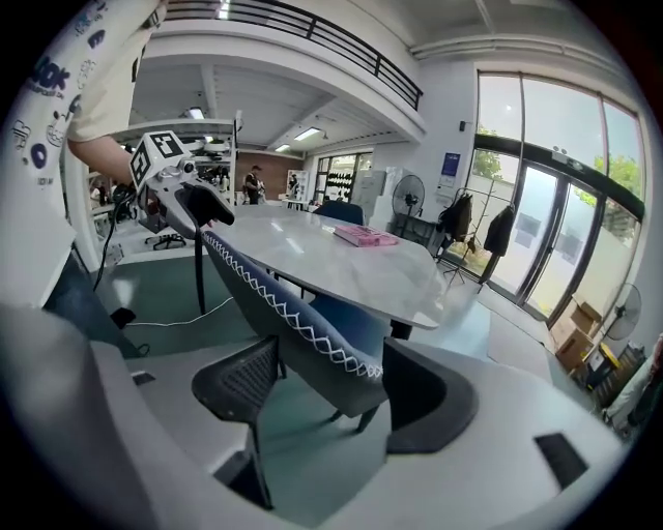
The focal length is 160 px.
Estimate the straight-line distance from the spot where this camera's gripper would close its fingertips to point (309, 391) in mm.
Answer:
847

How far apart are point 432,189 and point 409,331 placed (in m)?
3.394

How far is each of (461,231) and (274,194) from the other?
6095 millimetres

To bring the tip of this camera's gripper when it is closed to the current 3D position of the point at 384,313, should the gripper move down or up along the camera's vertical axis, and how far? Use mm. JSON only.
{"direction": "down", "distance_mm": 27}

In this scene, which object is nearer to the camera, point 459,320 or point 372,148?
point 459,320

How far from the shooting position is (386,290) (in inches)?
11.69

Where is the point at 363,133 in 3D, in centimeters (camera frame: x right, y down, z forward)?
(85.8, -350.2, 343.6)

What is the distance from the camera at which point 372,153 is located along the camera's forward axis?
3.973 meters

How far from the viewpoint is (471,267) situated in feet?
8.087

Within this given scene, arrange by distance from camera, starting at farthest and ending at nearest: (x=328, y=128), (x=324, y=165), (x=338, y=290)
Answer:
(x=324, y=165) > (x=328, y=128) > (x=338, y=290)

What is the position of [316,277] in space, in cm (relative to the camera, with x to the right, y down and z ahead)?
(-2.8, 2.8, 29.6)

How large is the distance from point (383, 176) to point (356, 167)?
180.7 cm

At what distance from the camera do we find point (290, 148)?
4988mm

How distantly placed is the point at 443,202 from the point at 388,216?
1.138 metres

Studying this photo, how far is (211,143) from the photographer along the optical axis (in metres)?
1.230

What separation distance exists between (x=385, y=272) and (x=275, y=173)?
6487 millimetres

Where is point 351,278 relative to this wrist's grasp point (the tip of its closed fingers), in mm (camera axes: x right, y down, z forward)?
(49, -21, 207)

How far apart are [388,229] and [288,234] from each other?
10.209 ft

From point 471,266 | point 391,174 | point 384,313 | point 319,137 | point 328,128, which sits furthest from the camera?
point 319,137

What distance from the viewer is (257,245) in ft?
1.273

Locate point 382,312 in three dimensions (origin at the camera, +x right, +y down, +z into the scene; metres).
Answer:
(0.083, 0.079, 0.238)

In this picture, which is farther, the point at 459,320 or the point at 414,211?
the point at 414,211

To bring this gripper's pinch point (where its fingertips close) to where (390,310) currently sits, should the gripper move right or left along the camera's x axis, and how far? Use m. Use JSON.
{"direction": "right", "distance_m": 0.104}

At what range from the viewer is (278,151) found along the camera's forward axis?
496.5cm

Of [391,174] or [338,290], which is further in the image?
[391,174]

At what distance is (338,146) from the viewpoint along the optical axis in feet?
14.917

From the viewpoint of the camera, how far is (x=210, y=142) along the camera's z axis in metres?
1.247
